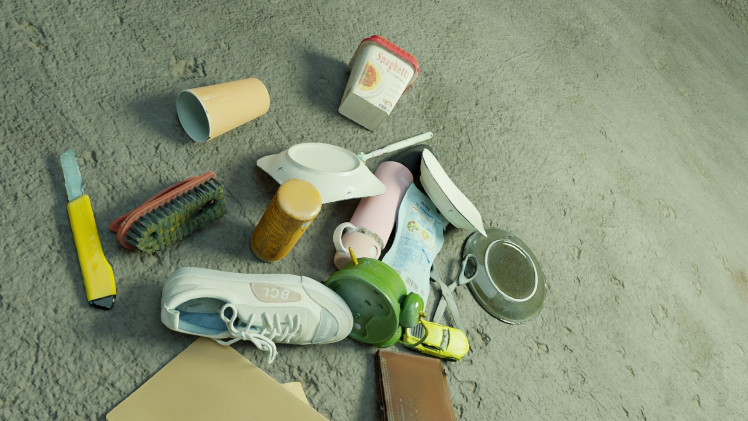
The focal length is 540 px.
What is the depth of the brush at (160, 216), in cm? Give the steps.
Edges: (119, 243), (222, 185)
Real size across the view ~ 15.5 cm
Apparent size = sqrt((222 - 119)**2 + (243 - 185)**2) = 118 px
Depth = focal length * real size / apparent size = 540 * 15.5 / 118 = 70.9 cm
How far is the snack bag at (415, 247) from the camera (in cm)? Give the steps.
Edges: (411, 184), (425, 311)
Real size across the view ~ 19.8 cm
Apparent size = sqrt((425 - 411)**2 + (311 - 184)**2) = 128 px
Depth = focal length * real size / apparent size = 540 * 19.8 / 128 = 83.5 cm
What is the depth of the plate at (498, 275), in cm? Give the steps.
Edges: (503, 229), (503, 322)
Real size across the view ~ 16.0 cm
Apparent size = 322 - 229 = 93 px
Depth = focal length * real size / apparent size = 540 * 16.0 / 93 = 92.9 cm
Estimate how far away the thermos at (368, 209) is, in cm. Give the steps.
Edges: (397, 162), (340, 269)
Real size across the view ~ 18.6 cm
Apparent size = sqrt((397 - 340)**2 + (269 - 162)**2) = 121 px
Depth = focal length * real size / apparent size = 540 * 18.6 / 121 = 83.0 cm
